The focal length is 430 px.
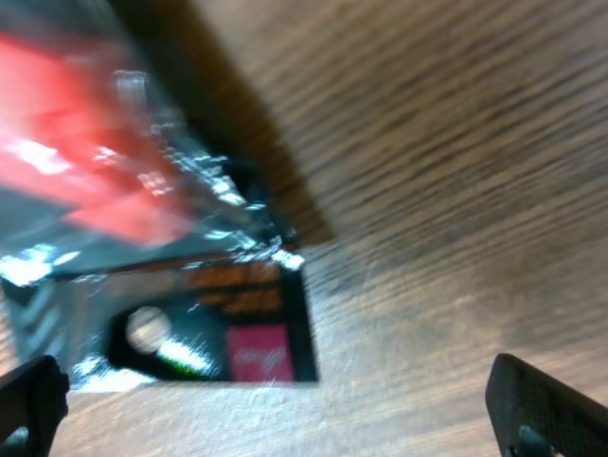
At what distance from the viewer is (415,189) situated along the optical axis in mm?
86

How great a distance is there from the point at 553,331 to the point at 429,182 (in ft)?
0.176

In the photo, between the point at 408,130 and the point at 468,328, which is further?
the point at 468,328

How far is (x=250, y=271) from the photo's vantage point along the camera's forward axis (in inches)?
3.50

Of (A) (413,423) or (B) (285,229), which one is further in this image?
(A) (413,423)

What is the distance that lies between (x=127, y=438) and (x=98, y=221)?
10.5cm

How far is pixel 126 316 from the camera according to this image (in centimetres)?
9.8

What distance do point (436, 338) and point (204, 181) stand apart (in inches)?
2.81

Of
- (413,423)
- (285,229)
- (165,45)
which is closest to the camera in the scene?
(165,45)

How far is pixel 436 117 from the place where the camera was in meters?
0.078

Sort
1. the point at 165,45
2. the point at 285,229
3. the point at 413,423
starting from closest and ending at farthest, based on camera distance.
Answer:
the point at 165,45 → the point at 285,229 → the point at 413,423

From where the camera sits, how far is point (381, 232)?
9.3 cm

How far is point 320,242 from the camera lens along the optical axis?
0.095 meters

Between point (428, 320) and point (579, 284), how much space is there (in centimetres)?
3.4

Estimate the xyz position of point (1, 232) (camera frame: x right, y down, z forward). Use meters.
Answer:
(-0.066, 0.001, 0.088)

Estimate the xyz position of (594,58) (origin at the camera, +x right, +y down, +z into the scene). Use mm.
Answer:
(47, -27, 71)

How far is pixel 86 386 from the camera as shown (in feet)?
0.352

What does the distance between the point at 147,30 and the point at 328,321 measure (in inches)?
3.01

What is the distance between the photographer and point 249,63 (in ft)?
0.242

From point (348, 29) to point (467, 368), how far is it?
0.091m

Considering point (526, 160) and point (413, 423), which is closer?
point (526, 160)

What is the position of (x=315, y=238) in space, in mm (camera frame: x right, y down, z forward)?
(2, 2, 94)

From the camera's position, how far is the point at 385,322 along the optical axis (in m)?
0.108
